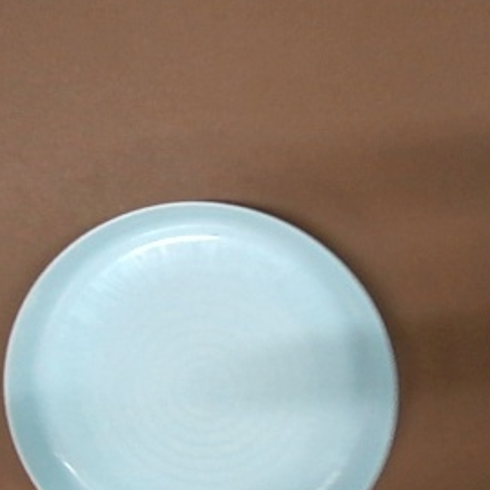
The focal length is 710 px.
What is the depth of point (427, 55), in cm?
32.0
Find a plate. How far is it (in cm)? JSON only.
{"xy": [200, 360], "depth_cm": 34.3}
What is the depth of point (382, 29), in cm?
31.7
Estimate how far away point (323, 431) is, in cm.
35.0
